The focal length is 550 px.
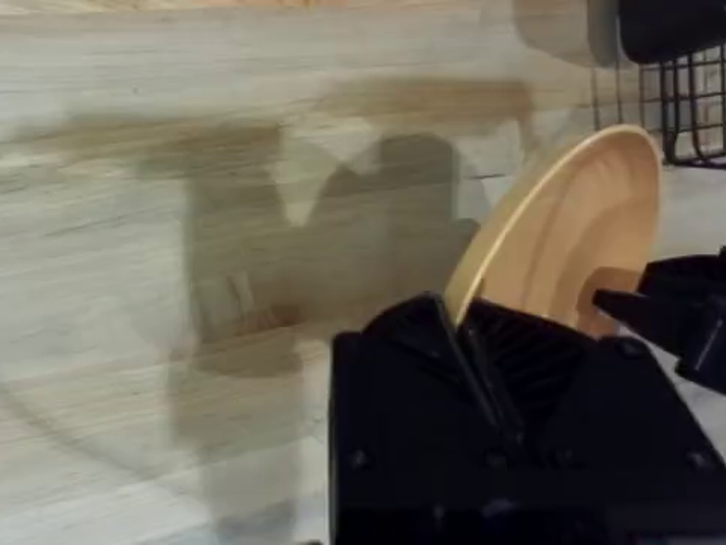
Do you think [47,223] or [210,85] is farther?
[210,85]

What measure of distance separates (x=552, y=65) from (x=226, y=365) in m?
0.361

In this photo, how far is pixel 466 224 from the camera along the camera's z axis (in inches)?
18.14

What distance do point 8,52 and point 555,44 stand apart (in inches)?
16.16

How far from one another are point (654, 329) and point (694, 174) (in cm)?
33.6

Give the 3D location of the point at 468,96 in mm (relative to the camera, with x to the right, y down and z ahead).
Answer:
(83, -140, 449)

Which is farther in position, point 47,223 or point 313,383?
point 313,383

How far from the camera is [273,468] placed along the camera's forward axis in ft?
1.384

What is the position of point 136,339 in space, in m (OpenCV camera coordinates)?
(-0.158, 0.047, 0.374)

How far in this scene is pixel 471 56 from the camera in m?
0.447

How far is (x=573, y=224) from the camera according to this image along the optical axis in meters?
0.232

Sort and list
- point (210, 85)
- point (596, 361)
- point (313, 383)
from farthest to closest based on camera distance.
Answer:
point (313, 383)
point (210, 85)
point (596, 361)

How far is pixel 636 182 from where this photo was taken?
0.768 feet

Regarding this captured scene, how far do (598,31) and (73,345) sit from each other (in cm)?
48.8

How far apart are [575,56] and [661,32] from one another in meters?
0.074

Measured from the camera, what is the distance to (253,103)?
38.8 cm

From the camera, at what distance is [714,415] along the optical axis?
0.593 m

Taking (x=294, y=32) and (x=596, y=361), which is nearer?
(x=596, y=361)

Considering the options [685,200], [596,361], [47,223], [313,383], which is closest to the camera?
[596,361]

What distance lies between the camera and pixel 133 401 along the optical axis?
37.8cm

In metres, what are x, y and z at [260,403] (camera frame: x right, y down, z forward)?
(-0.078, 0.099, 0.412)

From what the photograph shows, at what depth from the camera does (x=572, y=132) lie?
48.9 cm

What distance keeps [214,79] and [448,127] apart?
18.5 centimetres
